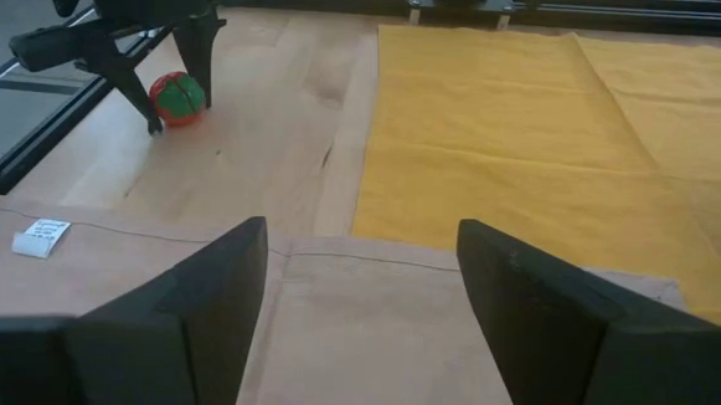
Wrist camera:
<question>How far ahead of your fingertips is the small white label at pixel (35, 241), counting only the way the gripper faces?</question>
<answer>approximately 13.3 centimeters</answer>
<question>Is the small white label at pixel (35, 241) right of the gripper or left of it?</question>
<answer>left</answer>
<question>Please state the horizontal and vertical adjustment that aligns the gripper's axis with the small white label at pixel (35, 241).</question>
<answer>19.7 centimeters left, 7.4 centimeters down</answer>
